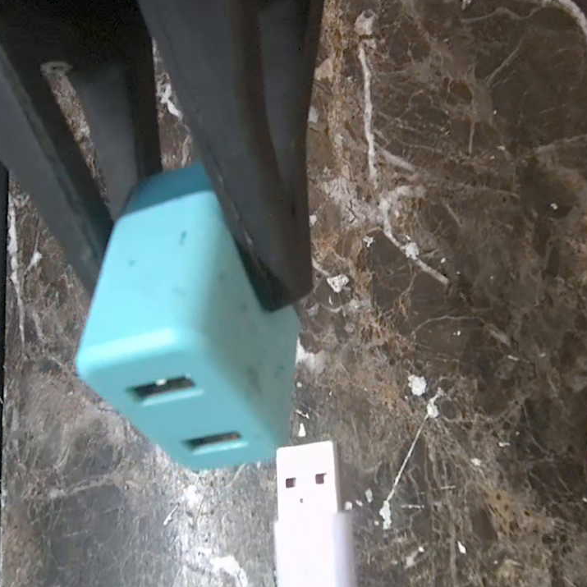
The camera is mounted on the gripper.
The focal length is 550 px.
I'm about to grab the teal plug adapter @ 190,337. How wide is it (inches)? Answer in JSON.
=> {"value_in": 1.3}
The teal plug adapter @ 190,337, length end to end (inches)? Answer in JSON.
=> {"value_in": 2.0}
